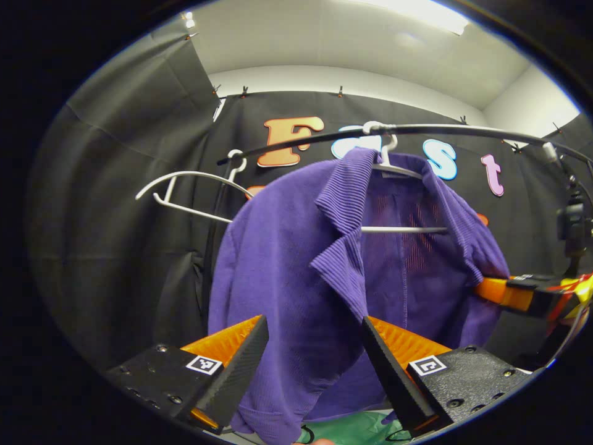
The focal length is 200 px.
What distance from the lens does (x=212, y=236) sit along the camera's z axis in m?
0.413

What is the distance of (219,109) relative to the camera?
102.4cm

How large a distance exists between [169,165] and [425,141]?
1.151 meters

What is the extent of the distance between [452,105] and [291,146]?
3.807 ft

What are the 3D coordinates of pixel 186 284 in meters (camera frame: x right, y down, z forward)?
(-0.475, 0.291, 0.706)

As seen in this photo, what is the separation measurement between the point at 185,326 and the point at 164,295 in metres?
0.188

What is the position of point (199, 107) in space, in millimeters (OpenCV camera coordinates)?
(-549, -702, 807)

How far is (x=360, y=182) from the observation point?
0.178m

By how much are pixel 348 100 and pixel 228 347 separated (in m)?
1.217

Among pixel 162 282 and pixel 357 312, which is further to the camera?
pixel 162 282

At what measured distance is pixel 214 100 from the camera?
0.928 m

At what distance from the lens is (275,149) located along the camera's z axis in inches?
15.75

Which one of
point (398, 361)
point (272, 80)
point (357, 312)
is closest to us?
point (398, 361)

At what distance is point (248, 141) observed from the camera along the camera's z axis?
0.885 m

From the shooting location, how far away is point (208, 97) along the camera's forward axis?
2.820 ft

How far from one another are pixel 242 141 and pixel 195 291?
83.2 cm

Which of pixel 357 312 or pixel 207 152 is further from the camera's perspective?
pixel 207 152

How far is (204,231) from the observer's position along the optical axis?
31.55 inches

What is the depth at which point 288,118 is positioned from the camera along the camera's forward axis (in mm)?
889

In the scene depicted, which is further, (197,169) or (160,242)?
(197,169)

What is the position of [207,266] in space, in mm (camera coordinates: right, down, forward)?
(-196, 106, 393)

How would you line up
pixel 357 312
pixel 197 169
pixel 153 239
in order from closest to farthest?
pixel 357 312, pixel 153 239, pixel 197 169

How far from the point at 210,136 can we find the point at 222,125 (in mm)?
95
